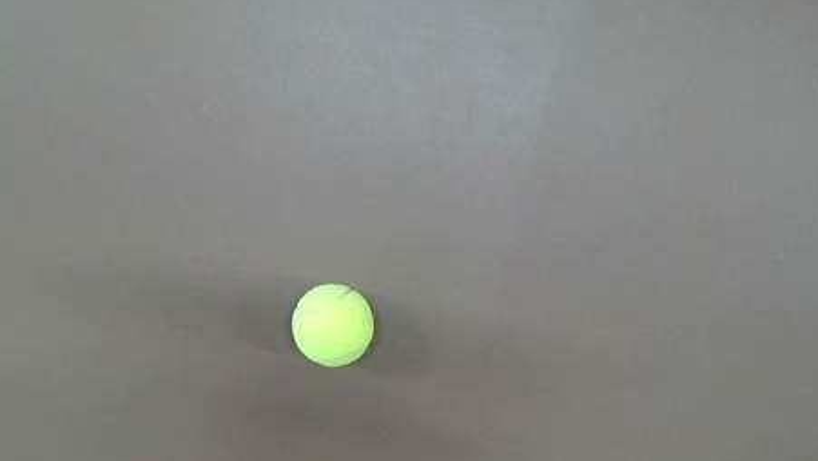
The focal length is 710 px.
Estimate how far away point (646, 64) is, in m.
0.552
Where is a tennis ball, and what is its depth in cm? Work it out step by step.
Position in the image: (332, 322)
Opposite edges: (332, 284), (332, 367)
Apparent span = 367 - 284 = 83 px
Physical span: about 6.6 cm
Distance = focal length * physical span / apparent span = 710 * 6.6 / 83 = 56.5 cm
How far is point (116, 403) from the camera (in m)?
0.616
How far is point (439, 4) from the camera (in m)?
0.548
